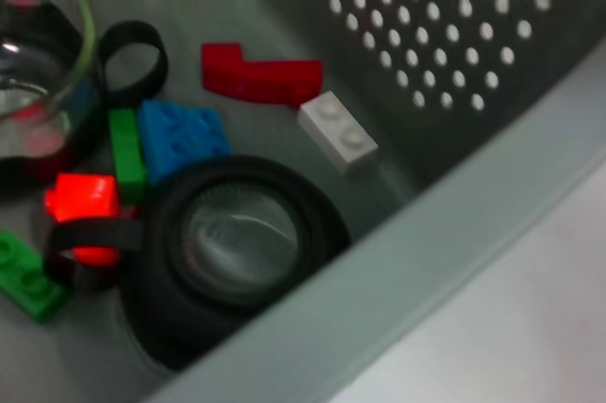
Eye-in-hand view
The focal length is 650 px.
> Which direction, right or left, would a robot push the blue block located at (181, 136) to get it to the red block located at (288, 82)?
right
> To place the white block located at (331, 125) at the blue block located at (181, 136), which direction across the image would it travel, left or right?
left
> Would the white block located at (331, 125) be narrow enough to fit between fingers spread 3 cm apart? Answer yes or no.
yes
